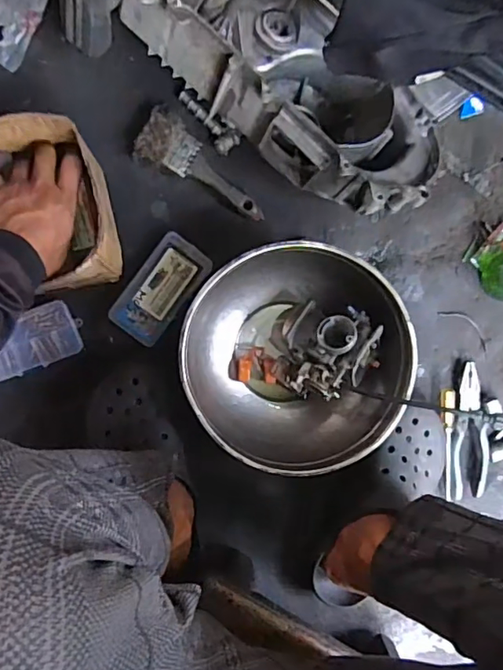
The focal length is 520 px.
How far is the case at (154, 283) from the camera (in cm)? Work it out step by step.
Opposite edges: (193, 245), (126, 334)
Actual size parallel to the image plane ≈ 13.2 cm
Apparent size = √((193 − 126)² + (334 − 245)²) = 111 px
Distance from the camera = focal length × actual size ÷ apparent size = 520 × 13.2 ÷ 111 = 61.8 cm
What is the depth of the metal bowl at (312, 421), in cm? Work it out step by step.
Opposite edges: (178, 357), (417, 357)
Actual size parallel to the image plane ≈ 27.6 cm
Apparent size = 417 − 178 = 239 px
Distance from the camera = focal length × actual size ÷ apparent size = 520 × 27.6 ÷ 239 = 60.1 cm
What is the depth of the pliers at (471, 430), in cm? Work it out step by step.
Opposite edges: (471, 361), (471, 494)
Actual size parallel to the image plane ≈ 17.4 cm
Apparent size = 494 − 361 = 133 px
Distance from the camera = focal length × actual size ÷ apparent size = 520 × 17.4 ÷ 133 = 68.0 cm
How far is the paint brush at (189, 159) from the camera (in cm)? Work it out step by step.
Opposite edges: (133, 143), (260, 211)
Actual size parallel to the image plane ≈ 16.7 cm
Apparent size = √((260 − 133)² + (211 − 143)²) = 144 px
Distance from the camera = focal length × actual size ÷ apparent size = 520 × 16.7 ÷ 144 = 60.3 cm
